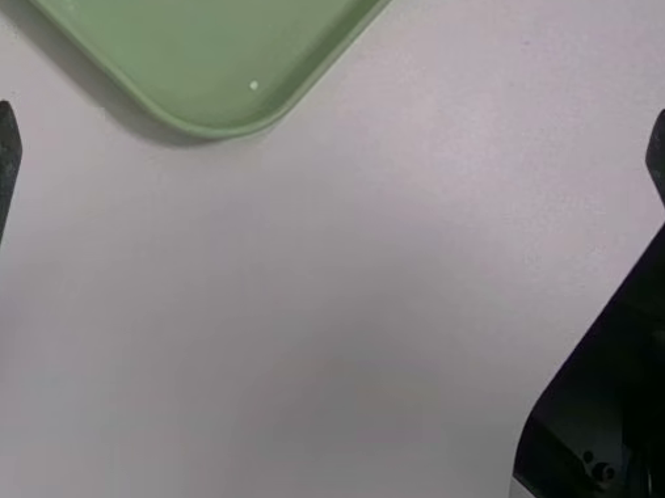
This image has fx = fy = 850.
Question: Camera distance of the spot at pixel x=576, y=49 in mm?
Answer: about 323mm

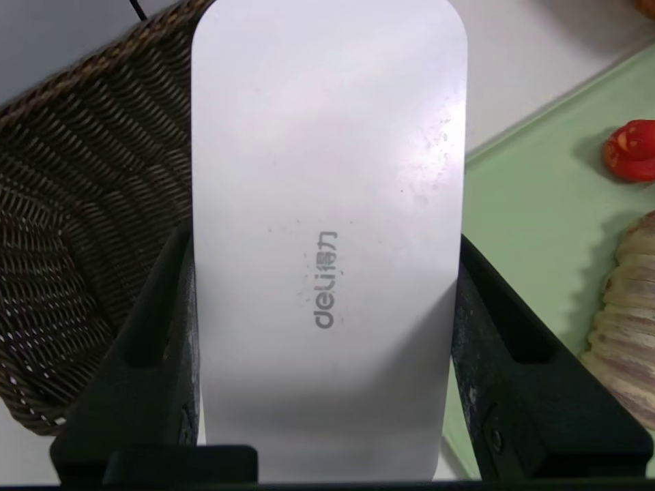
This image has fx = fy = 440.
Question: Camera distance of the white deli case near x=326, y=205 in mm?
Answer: about 108mm

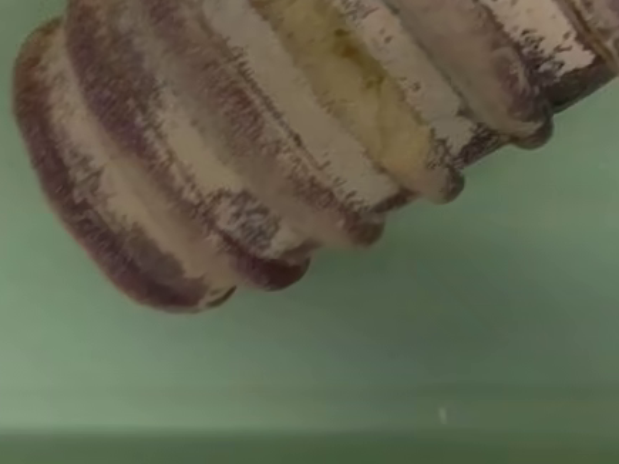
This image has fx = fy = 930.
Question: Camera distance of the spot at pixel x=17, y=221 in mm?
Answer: about 193mm

